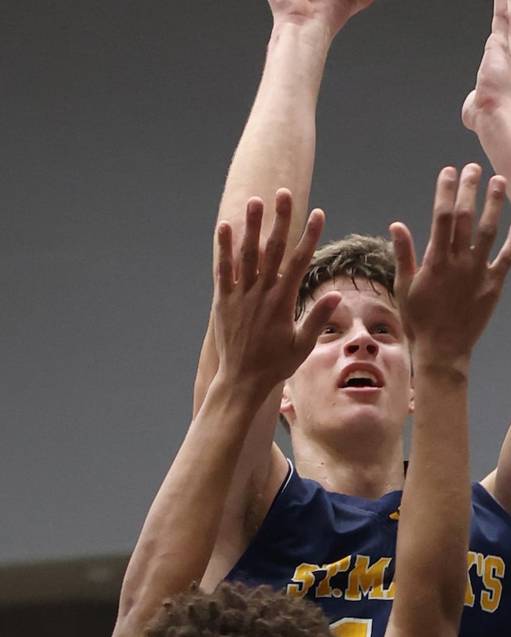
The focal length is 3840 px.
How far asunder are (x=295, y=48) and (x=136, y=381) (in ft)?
55.5

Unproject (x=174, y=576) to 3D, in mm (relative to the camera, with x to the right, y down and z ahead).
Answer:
(-98, 314, 4667)

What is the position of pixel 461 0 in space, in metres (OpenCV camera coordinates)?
(1.19, -1.84, 22.25)

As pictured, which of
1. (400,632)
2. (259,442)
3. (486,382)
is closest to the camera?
(400,632)

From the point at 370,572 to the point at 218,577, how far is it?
0.26 meters

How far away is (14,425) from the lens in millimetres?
22864

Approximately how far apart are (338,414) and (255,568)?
488 mm

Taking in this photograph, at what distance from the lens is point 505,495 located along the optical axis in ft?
19.4

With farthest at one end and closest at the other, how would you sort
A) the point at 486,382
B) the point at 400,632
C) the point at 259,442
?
1. the point at 486,382
2. the point at 259,442
3. the point at 400,632

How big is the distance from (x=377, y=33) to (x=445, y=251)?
17.9 metres

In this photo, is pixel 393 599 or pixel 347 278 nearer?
pixel 393 599

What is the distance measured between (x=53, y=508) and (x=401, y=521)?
59.6 ft

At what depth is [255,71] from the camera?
22965 millimetres

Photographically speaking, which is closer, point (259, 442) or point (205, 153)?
point (259, 442)

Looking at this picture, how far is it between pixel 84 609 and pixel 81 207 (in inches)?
171

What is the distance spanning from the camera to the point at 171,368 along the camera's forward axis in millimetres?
22442

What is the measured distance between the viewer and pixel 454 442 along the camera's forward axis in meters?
4.62

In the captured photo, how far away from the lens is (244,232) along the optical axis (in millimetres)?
4960

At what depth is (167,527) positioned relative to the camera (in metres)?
4.73

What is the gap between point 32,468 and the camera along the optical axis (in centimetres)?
2276

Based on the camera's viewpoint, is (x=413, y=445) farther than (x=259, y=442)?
No

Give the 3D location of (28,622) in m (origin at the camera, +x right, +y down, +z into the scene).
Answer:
(-1.58, 2.12, 26.69)

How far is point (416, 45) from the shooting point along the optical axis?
2246 cm
